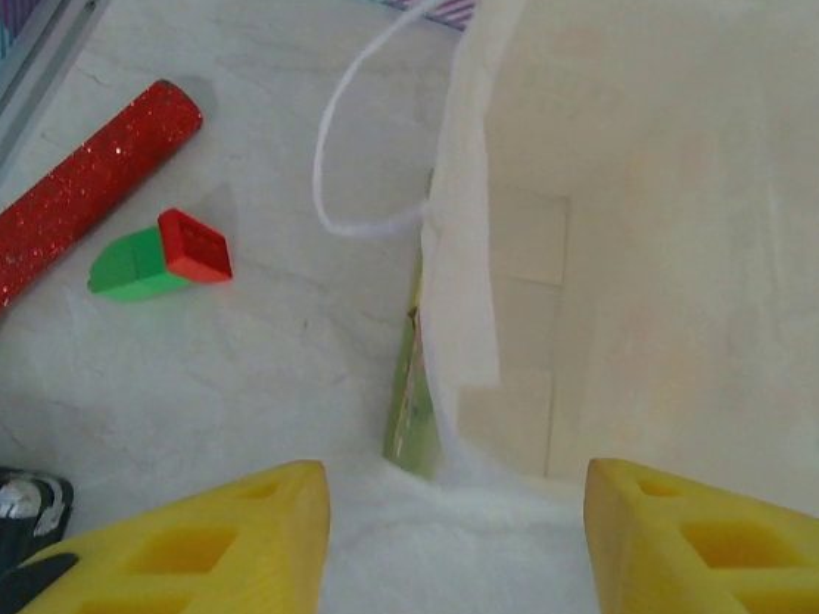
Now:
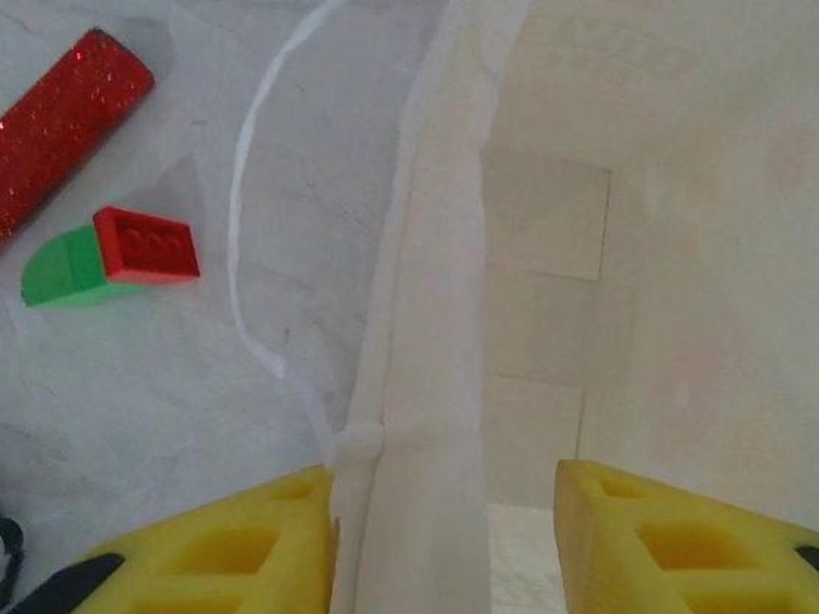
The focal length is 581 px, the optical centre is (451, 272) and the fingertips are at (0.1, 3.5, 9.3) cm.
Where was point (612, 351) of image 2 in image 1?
[576, 340]
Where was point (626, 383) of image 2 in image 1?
[589, 360]
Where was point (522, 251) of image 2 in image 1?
[501, 261]
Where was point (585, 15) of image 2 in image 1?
[544, 64]
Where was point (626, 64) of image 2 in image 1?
[575, 103]
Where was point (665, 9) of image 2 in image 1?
[597, 59]
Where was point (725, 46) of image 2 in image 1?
[641, 87]
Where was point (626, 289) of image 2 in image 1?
[585, 288]
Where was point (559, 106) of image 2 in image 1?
[526, 140]
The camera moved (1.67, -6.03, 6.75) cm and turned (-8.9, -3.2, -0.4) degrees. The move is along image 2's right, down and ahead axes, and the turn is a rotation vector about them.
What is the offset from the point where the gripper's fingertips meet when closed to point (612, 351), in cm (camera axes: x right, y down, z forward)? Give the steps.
Match in image 1: (576, 340)
Lens distortion: small
With the camera's turn undone = (576, 340) rotated by (8.9, 3.2, 0.4) degrees = (609, 251)
Shift in y = 251 - 351 = -100 px
Pixels from centre = 251 - 272 = -21 px
Depth = (focal length × move down - pixels from centre × move ahead) / shift = (581 × (-6.03) - (-21) × 6.75) / (-100) = (-3503.43 - (-141.75)) / (-100) = -3361.68 / (-100) = 33.6 cm
Right of the camera = (x - centre x) × depth / focal length = (612 - 451) × 33.6 / 581 = 9.3 cm
Down from the camera = (y - centre y) × depth / focal length = (351 - 272) × 33.6 / 581 = 4.6 cm
Offset = (right, down, depth) - fingertips = (9.3, 4.6, 33.6) - (0.1, 3.5, 9.3) = (9.2, 1.1, 24.3) cm
Would closing now pinch that exact spot? no
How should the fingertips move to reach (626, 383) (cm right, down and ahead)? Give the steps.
Match in image 1: (589, 360)
Lens distortion: small
With the camera's turn undone = (589, 360) rotated by (8.9, 3.2, 0.4) degrees = (622, 271)
Shift in y = 271 - 383 = -112 px
Pixels from centre = 271 - 272 = -1 px
Depth = (focal length × move down - pixels from centre × move ahead) / shift = (581 × (-6.03) - (-1) × 6.75) / (-112) = (-3503.43 - (-6.75)) / (-112) = -3496.68 / (-112) = 31.2 cm
Right of the camera = (x - centre x) × depth / focal length = (626 - 451) × 31.2 / 581 = 9.4 cm
Down from the camera = (y - centre y) × depth / focal length = (383 - 272) × 31.2 / 581 = 6.0 cm
Offset = (right, down, depth) - fingertips = (9.4, 6.0, 31.2) - (0.1, 3.5, 9.3) = (9.3, 2.5, 21.9) cm
Would closing now pinch that exact spot? no
